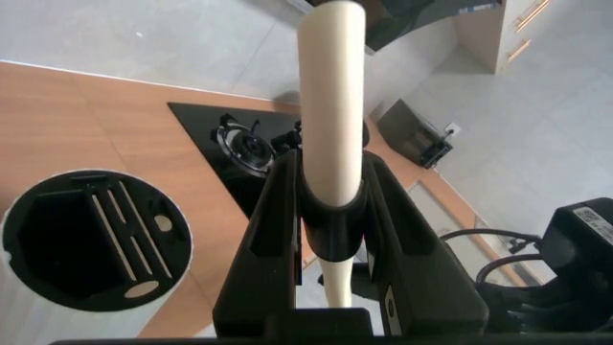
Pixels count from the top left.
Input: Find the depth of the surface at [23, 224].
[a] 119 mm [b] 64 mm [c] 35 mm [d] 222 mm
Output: [d] 222 mm
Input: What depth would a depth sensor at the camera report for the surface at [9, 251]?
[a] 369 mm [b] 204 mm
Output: [b] 204 mm
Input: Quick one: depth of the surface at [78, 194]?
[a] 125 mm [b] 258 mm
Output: [b] 258 mm
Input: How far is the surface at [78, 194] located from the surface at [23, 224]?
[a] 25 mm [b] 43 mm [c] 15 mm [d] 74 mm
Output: [b] 43 mm
